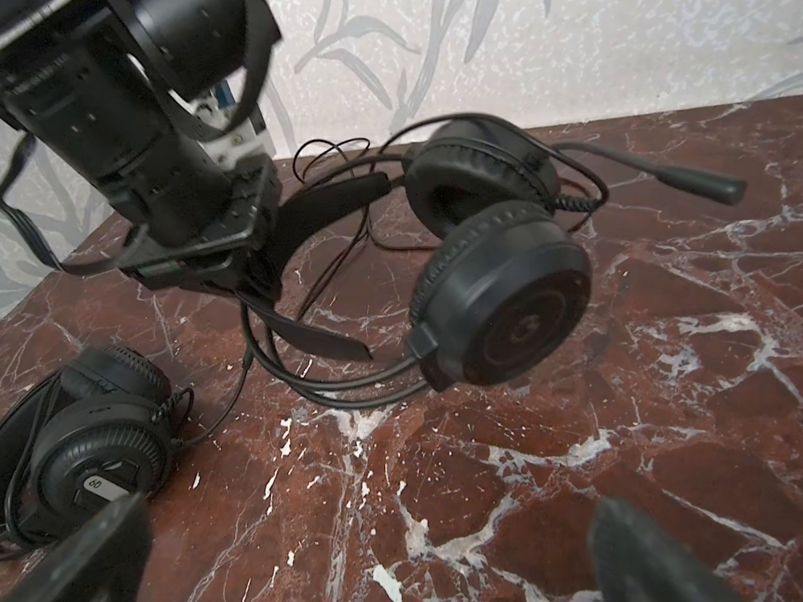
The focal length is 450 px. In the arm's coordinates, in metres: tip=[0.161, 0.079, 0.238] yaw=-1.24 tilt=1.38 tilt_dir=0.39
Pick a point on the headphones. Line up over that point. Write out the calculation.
Headphones: pixel (84, 444)
Where the gripper would land: below the image
Error right in the image ≈ -0.264 m
Error up in the image ≈ 0.147 m
Image right, in the arm's axes = (cos(yaw), sin(yaw)) = (cos(-1.24), sin(-1.24)) = (0.325, -0.946)
Image up, in the arm's axes = (-sin(yaw), cos(yaw)) = (0.946, 0.325)
Move = error right × image right + error up × image up = -0.264 × (0.325, -0.946) + 0.147 × (0.946, 0.325) = (0.053, 0.298) m
Goal = tip + move = (0.161, 0.079) + (0.053, 0.298) = (0.214, 0.377) m
Length of the move = √(0.053² + 0.298²) = 0.303 m
Lined up before the move (within 0.02 m)? 0.303 ≥ 0.02, so no
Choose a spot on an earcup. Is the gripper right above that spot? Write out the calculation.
Earcup: pixel (476, 166)
Where the gripper would land: below the image
Error right in the image ≈ 0.058 m
Error up in the image ≈ 0.198 m
Image right, in the arm's axes = (cos(yaw), sin(yaw)) = (cos(-1.24), sin(-1.24)) = (0.325, -0.946)
Image up, in the arm's axes = (-sin(yaw), cos(yaw)) = (0.946, 0.325)
Move = error right × image right + error up × image up = 0.058 × (0.325, -0.946) + 0.198 × (0.946, 0.325) = (0.206, 0.009) m
Goal = tip + move = (0.161, 0.079) + (0.206, 0.009) = (0.367, 0.088) m
Length of the move = √(0.206² + 0.009²) = 0.206 m
Lined up (within 0.02 m)? 0.206 ≥ 0.02, so no
